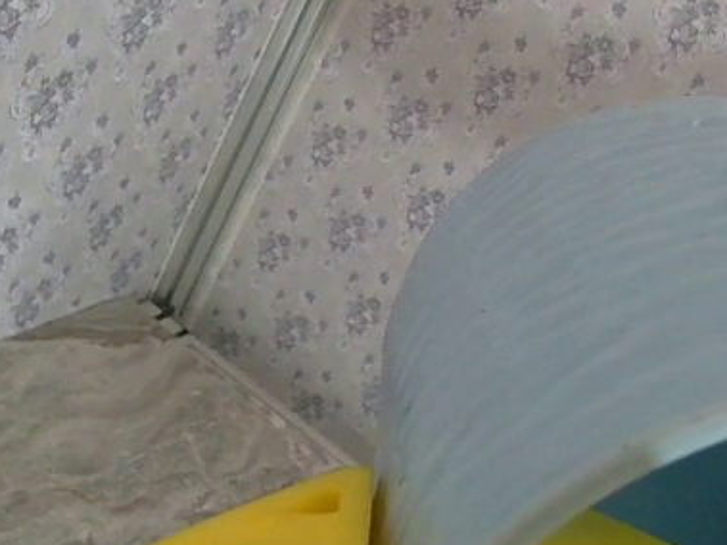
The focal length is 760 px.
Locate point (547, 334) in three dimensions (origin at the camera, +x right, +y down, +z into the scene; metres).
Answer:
(0.017, 0.006, 0.067)

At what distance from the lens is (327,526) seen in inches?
2.97

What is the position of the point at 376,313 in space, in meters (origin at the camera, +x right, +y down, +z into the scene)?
(0.014, 0.041, 0.765)

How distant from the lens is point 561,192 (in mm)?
85

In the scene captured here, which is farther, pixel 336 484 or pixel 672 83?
pixel 672 83

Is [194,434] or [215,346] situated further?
[215,346]

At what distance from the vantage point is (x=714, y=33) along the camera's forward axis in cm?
58.6

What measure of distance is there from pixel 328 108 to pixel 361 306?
0.657 ft

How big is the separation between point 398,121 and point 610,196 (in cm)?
64.5

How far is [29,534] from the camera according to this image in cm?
50.9

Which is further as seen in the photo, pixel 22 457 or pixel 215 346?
pixel 215 346

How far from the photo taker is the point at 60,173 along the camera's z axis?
1.888 feet

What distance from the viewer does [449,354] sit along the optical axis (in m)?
0.078

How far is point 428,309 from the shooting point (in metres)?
0.089

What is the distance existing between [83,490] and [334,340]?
30.3 cm

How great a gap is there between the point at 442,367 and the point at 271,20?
669 mm

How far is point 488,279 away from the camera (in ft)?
0.267

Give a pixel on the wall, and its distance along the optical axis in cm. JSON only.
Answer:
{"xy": [649, 8], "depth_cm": 60.1}
